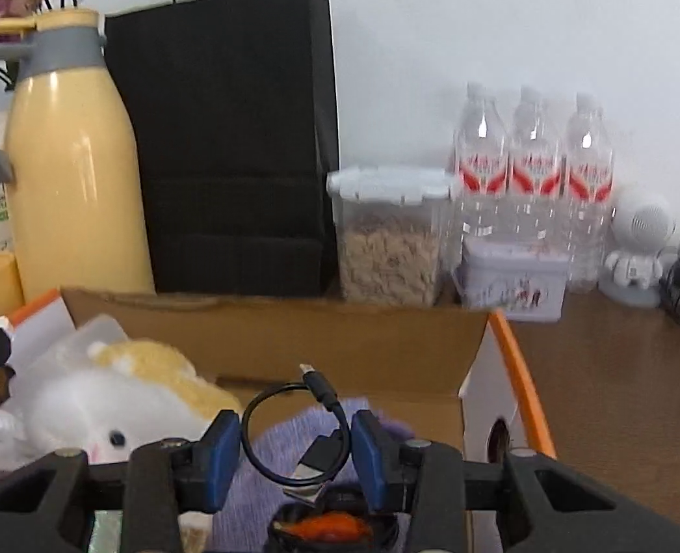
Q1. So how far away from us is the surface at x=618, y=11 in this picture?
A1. Looking through the camera, the surface at x=618, y=11 is about 447mm away.

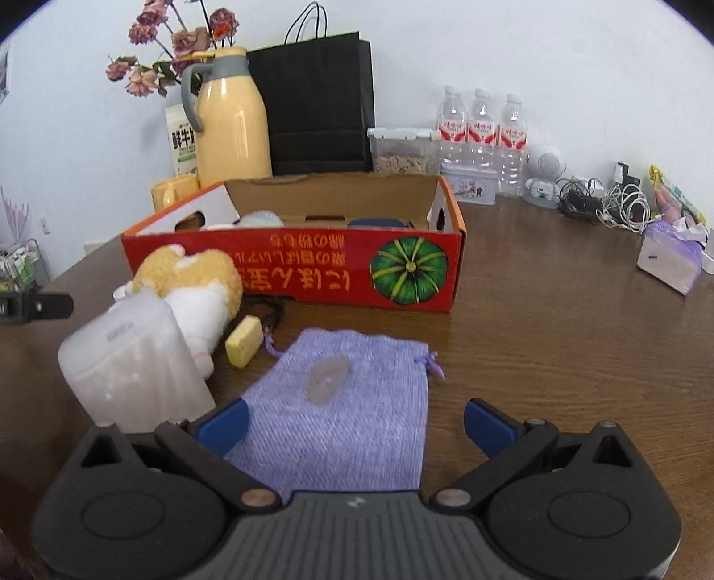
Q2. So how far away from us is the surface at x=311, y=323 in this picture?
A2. Looking through the camera, the surface at x=311, y=323 is about 261mm away.

